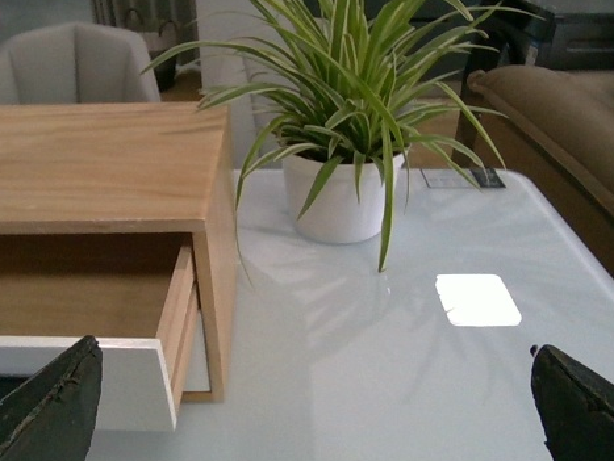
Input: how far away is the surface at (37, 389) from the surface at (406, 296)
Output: 611 mm
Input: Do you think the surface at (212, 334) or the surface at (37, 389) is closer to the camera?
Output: the surface at (37, 389)
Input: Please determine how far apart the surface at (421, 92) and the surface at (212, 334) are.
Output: 409 mm
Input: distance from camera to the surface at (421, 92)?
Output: 669 mm
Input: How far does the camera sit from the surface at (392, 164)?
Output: 639 mm
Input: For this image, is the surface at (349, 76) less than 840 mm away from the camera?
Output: yes
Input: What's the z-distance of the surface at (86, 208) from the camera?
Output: 395 mm
